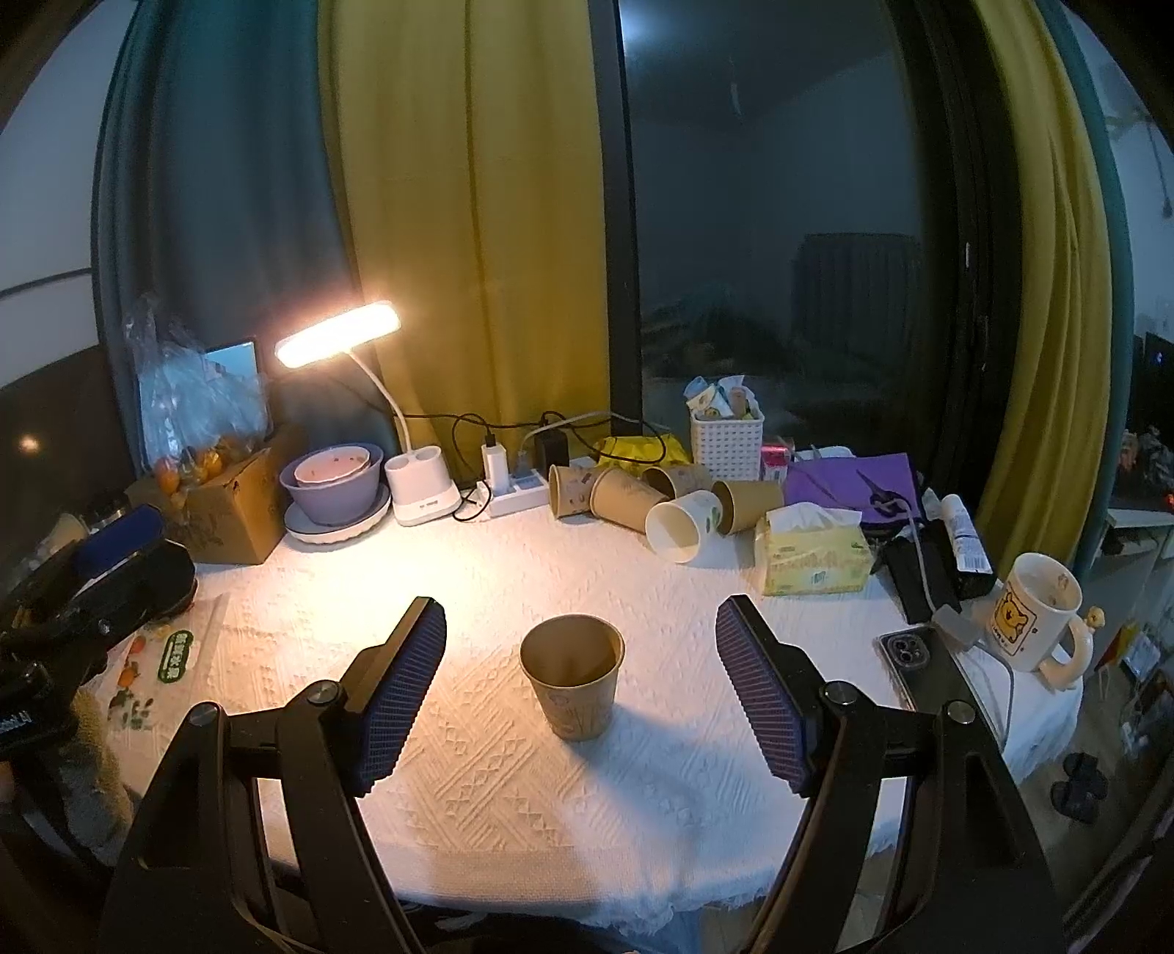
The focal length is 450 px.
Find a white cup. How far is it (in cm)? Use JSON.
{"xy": [679, 528], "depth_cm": 50.9}
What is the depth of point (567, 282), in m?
0.615
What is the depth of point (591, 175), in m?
0.519
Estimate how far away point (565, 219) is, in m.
0.565
